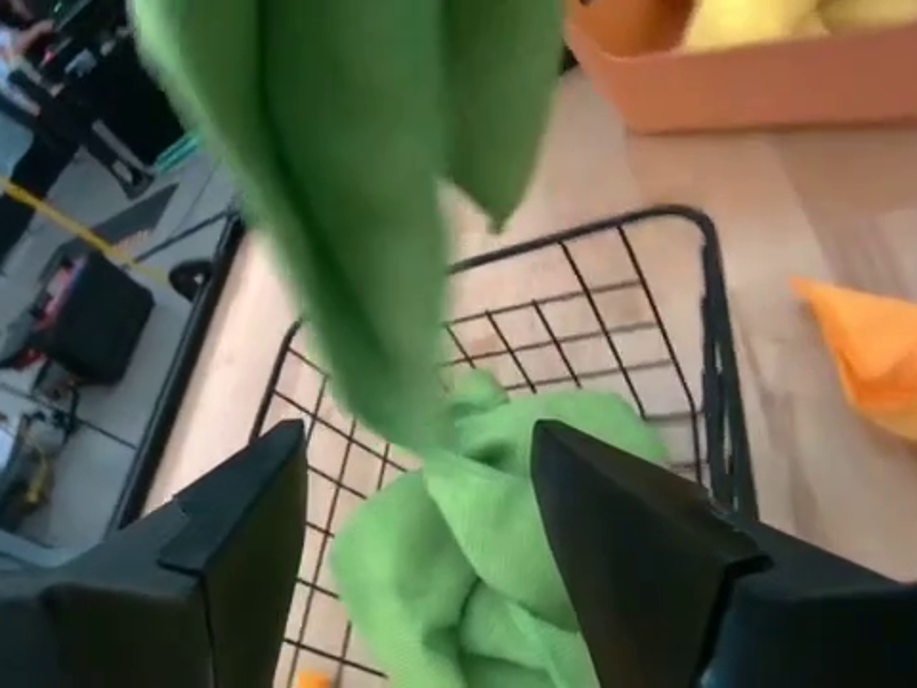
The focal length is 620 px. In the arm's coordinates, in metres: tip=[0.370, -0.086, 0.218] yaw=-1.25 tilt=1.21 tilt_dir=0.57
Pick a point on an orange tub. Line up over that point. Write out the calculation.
Orange tub: at (891, 75)
Going straight down, the gripper lands: below the image
Gap right in the image ~ 0.207 m
Gap up in the image ~ 0.276 m
Image right, in the arm's axes = (cos(yaw), sin(yaw)) = (cos(-1.25), sin(-1.25)) = (0.315, -0.949)
Image up, in the arm's axes = (-sin(yaw), cos(yaw)) = (0.949, 0.315)
Move = gap right * image right + gap up * image up = 0.207 * (0.315, -0.949) + 0.276 * (0.949, 0.315) = (0.327, -0.110) m
Goal = tip + move = (0.370, -0.086) + (0.327, -0.110) = (0.697, -0.196) m
Length of the move = sqrt(0.327**2 + (-0.110)**2) = 0.345 m
Lined up already (within 0.02 m)? 0.345 >= 0.02, so no
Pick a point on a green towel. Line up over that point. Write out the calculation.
Green towel: at (446, 574)
Going straight down, the gripper lands: below the image
Gap right in the image ~ -0.078 m
Gap up in the image ~ 0.066 m
Image right, in the arm's axes = (cos(yaw), sin(yaw)) = (cos(-1.25), sin(-1.25)) = (0.315, -0.949)
Image up, in the arm's axes = (-sin(yaw), cos(yaw)) = (0.949, 0.315)
Move = gap right * image right + gap up * image up = -0.078 * (0.315, -0.949) + 0.066 * (0.949, 0.315) = (0.038, 0.095) m
Goal = tip + move = (0.370, -0.086) + (0.038, 0.095) = (0.408, 0.009) m
Length of the move = sqrt(0.038**2 + 0.095**2) = 0.102 m
Lined up already (within 0.02 m)? 0.102 >= 0.02, so no
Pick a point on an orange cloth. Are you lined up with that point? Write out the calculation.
Orange cloth: at (900, 344)
Going straight down, the gripper lands: below the image
Gap right in the image ~ 0.131 m
Gap up in the image ~ 0.122 m
Image right, in the arm's axes = (cos(yaw), sin(yaw)) = (cos(-1.25), sin(-1.25)) = (0.315, -0.949)
Image up, in the arm's axes = (-sin(yaw), cos(yaw)) = (0.949, 0.315)
Move = gap right * image right + gap up * image up = 0.131 * (0.315, -0.949) + 0.122 * (0.949, 0.315) = (0.157, -0.086) m
Goal = tip + move = (0.370, -0.086) + (0.157, -0.086) = (0.527, -0.172) m
Length of the move = sqrt(0.157**2 + (-0.086)**2) = 0.179 m
Lined up (within 0.02 m)? 0.179 >= 0.02, so no
